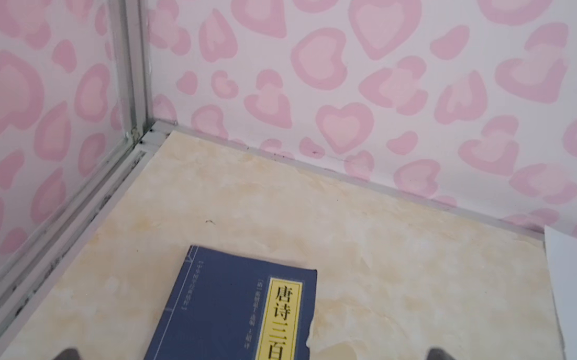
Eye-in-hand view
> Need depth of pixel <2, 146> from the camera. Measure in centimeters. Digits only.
30.1
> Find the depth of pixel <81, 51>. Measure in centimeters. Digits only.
36.9
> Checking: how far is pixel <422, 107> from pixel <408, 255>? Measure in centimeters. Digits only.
16.6
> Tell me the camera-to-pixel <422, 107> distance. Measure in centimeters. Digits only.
44.2
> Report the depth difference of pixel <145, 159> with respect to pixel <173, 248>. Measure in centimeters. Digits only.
8.5
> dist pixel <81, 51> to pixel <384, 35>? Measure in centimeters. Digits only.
34.0
